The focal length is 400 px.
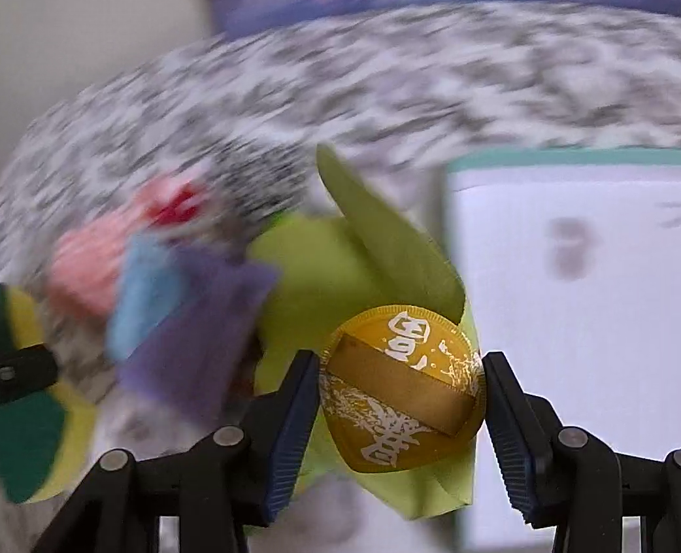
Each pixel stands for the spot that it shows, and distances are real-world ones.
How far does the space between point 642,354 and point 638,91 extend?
227mm

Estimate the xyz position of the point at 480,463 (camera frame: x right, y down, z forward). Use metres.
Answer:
(0.063, 0.090, 0.167)

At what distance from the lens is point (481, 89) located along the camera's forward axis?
0.275 metres

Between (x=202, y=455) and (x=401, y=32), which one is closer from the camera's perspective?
(x=202, y=455)

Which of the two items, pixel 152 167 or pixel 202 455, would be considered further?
pixel 152 167

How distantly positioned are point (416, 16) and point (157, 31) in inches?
15.12

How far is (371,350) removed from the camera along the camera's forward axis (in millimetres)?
109

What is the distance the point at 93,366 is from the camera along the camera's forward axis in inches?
10.16

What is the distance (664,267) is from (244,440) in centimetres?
23.1

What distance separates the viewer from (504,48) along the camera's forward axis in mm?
295

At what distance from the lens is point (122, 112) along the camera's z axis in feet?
1.397

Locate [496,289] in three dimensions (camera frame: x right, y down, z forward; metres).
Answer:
(0.083, 0.007, 0.203)

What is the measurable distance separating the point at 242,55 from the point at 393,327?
0.410 m

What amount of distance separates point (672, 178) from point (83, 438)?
1.173 feet

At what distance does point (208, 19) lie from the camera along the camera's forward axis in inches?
18.17

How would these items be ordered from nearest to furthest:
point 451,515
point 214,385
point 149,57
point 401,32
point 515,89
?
point 451,515 → point 214,385 → point 515,89 → point 401,32 → point 149,57

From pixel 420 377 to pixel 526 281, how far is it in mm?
128

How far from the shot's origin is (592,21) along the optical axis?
29.1 centimetres

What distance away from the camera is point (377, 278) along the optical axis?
0.203 meters

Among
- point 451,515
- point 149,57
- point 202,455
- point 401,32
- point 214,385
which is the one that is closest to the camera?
point 202,455

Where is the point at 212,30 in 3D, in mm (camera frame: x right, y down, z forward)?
(-195, -342, 474)

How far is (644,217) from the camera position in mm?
192

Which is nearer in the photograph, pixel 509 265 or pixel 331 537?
pixel 331 537
